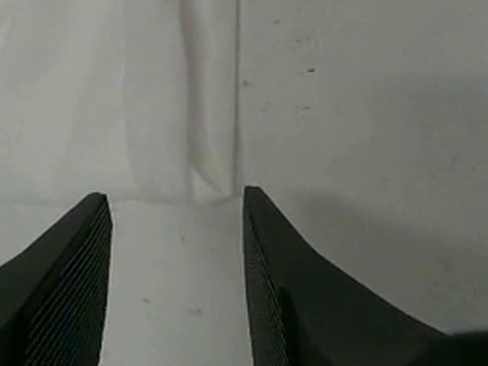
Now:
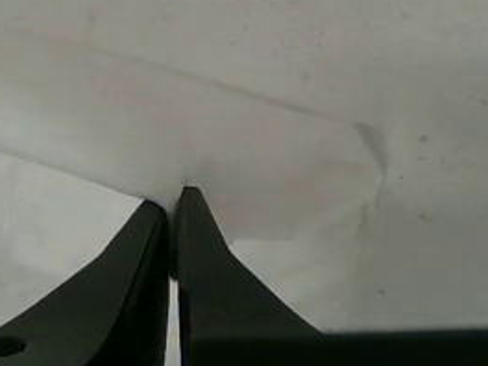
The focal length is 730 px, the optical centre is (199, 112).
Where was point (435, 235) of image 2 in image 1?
out of view
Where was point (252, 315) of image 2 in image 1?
on the gripper
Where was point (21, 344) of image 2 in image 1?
on the gripper
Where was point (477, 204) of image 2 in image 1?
out of view
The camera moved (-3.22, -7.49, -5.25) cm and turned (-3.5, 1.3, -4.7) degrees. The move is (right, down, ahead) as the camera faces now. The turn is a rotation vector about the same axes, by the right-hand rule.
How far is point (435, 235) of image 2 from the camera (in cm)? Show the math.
In image 1: out of view, so can't triangulate
Depth ≈ 21.3 cm
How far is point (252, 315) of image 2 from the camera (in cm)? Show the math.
In image 1: it moves with the camera, so can't triangulate
Depth ≈ 8.4 cm
